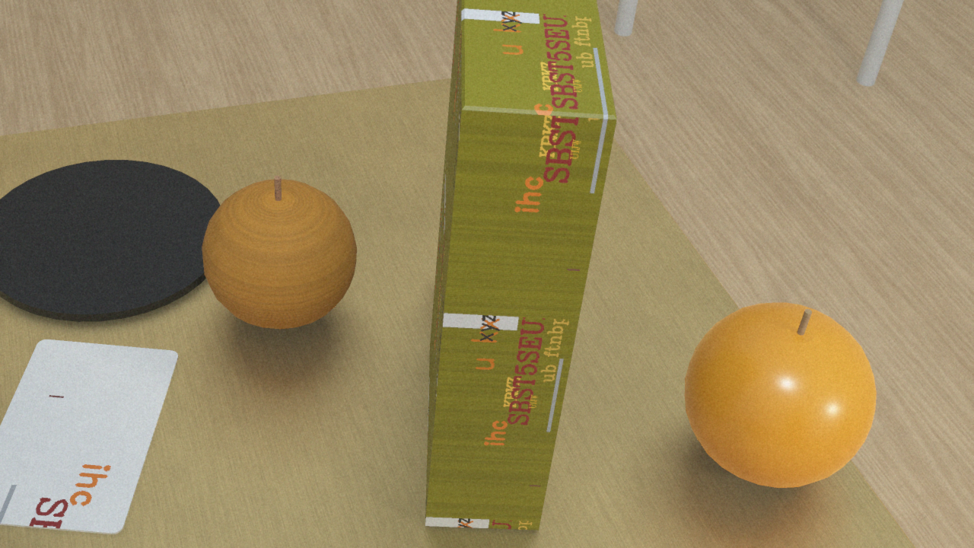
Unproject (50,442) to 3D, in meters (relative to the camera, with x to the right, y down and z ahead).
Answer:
(-0.155, 0.060, 0.430)

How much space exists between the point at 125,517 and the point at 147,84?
136.8 centimetres

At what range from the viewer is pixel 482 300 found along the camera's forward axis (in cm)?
34.7

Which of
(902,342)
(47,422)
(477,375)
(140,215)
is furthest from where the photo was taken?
(902,342)

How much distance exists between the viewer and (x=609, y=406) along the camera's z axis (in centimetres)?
46.8

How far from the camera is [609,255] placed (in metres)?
0.536

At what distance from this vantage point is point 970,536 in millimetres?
1219

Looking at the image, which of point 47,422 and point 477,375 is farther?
point 47,422

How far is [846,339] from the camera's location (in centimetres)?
42.2

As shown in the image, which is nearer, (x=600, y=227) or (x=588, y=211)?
(x=588, y=211)

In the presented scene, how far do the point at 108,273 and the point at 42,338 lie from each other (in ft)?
0.129

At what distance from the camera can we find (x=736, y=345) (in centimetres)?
41.8

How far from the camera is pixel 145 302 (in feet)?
1.583

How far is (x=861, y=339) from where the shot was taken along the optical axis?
142.3 cm

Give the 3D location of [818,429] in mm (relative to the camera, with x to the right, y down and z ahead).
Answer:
(111, 52, 406)

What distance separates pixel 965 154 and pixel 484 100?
158.9cm

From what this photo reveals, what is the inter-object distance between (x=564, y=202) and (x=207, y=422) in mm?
188
